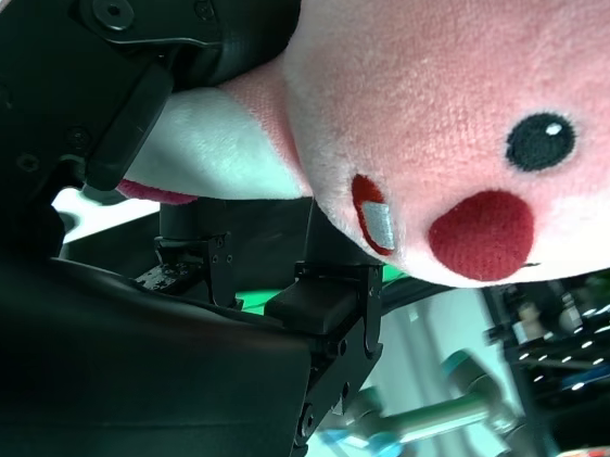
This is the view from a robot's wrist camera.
What is the distance between the camera and pixel (x=190, y=152)? Roughly is fine. 81 millimetres
I want to know how far pixel (x=134, y=141) is from pixel (x=71, y=215). Roughly is fine. 409 millimetres
What distance is pixel (x=238, y=118) from the camera at? Roughly is fine. 78 millimetres
is pixel (x=134, y=141) behind pixel (x=77, y=229) depth-wise no
depth check: pixel (x=67, y=68) vs pixel (x=71, y=215), which is farther pixel (x=71, y=215)
Pixel (x=190, y=152) from pixel (x=67, y=68), distance? Roughly is fine. 23 millimetres
Say the depth of pixel (x=94, y=71). Roughly is fine. 68 millimetres
